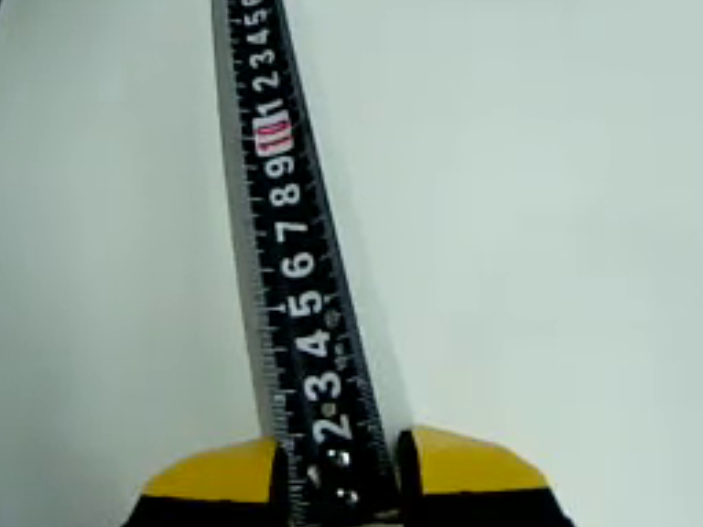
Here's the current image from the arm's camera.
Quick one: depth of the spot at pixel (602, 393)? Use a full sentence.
The spot at pixel (602, 393) has a depth from the camera of 5.4 in.
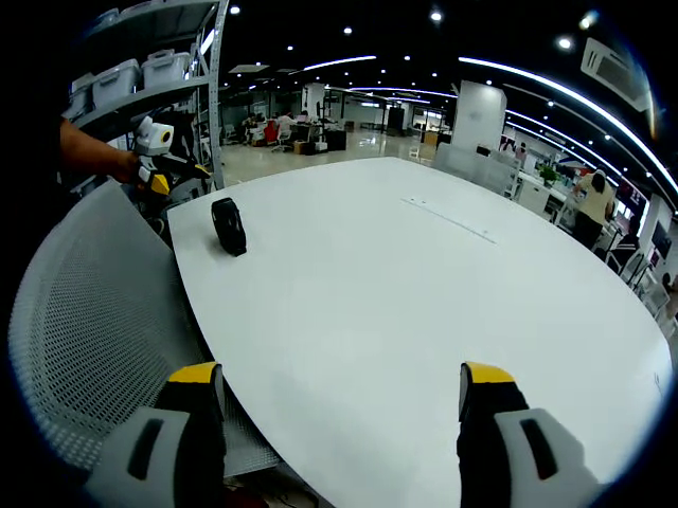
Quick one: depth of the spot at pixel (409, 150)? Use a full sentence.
The spot at pixel (409, 150) has a depth from the camera of 189.4 in.
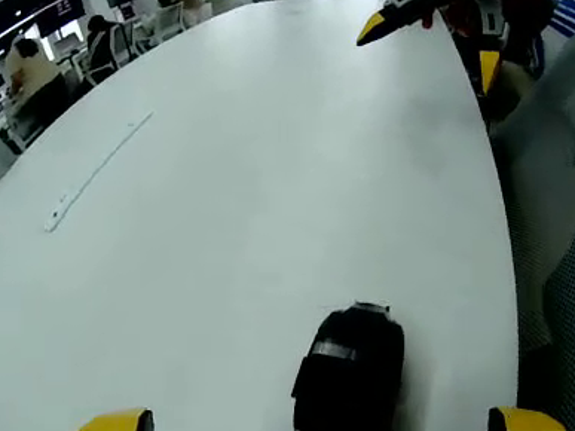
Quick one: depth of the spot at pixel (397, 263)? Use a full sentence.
The spot at pixel (397, 263) has a depth from the camera of 9.6 in.
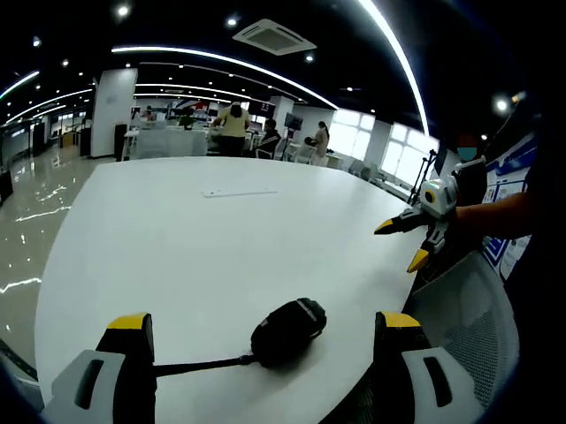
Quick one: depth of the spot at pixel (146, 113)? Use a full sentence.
The spot at pixel (146, 113) has a depth from the camera of 160.8 in.
